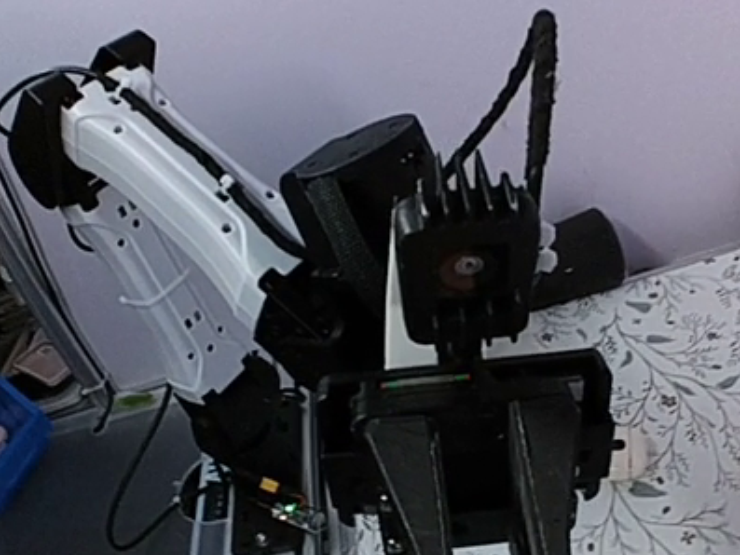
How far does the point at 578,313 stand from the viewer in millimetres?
691

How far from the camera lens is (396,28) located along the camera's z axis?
62.0 cm

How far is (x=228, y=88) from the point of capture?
2.092 ft

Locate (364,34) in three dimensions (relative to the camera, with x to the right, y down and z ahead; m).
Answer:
(-0.008, -0.249, 0.621)

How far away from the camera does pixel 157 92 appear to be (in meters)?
0.378

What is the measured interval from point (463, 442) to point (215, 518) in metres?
0.473

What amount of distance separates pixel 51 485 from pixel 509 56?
739 mm

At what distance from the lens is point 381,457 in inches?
7.04

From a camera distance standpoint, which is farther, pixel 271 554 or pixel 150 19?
pixel 150 19

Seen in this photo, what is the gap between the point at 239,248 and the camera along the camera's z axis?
0.337 m

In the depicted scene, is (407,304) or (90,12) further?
(90,12)

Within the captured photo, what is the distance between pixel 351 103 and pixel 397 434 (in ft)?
1.735

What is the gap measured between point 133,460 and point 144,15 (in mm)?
496

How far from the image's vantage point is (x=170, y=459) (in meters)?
0.678

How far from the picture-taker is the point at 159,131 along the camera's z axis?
1.180 feet

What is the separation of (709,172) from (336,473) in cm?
71.1

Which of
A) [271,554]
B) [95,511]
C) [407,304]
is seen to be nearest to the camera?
[407,304]

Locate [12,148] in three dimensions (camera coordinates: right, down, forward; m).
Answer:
(-0.252, -0.093, 0.395)

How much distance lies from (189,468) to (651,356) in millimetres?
507

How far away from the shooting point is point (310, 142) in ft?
2.225

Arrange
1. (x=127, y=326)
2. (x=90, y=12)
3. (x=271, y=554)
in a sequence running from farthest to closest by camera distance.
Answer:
(x=127, y=326) → (x=90, y=12) → (x=271, y=554)

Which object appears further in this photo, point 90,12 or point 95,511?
point 95,511

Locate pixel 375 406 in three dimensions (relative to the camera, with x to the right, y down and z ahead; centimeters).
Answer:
(0.2, 4.0, 19.4)
